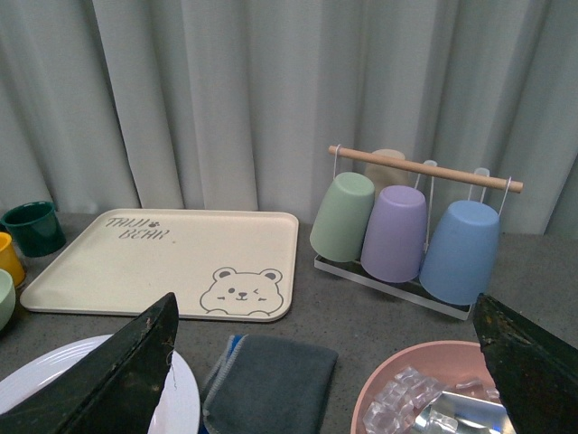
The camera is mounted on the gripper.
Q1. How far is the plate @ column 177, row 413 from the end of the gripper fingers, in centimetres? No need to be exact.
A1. about 31 cm

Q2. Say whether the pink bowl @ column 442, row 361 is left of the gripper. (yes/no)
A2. no

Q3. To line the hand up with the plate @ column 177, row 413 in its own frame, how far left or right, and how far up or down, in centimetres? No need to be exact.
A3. left 12 cm, then down 26 cm

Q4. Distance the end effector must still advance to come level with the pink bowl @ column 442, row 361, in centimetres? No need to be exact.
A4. about 14 cm

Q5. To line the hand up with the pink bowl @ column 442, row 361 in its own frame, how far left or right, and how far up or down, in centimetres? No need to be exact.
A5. right 13 cm, then down 20 cm

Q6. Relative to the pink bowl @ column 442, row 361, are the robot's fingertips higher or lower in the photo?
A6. higher

